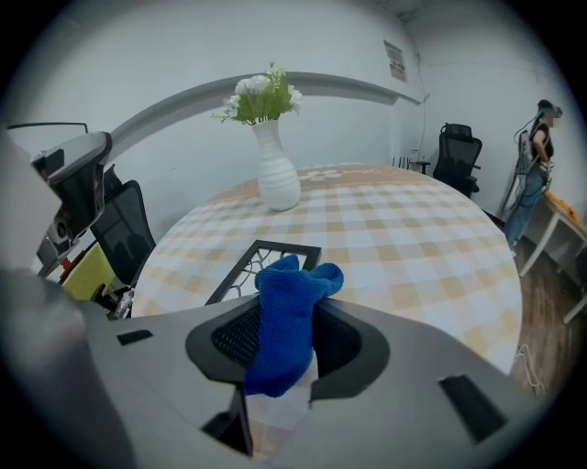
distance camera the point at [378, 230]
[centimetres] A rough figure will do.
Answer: 21
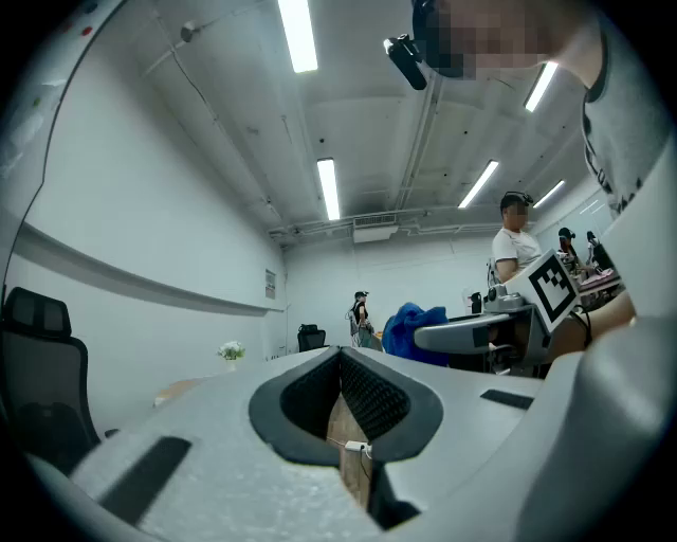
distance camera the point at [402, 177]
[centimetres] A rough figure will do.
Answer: 256
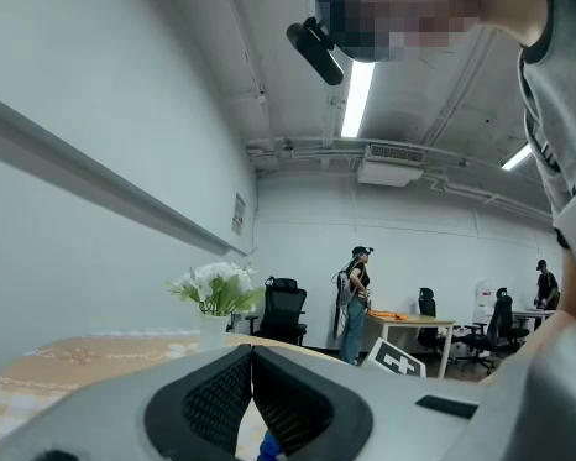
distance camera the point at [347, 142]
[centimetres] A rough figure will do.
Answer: 306
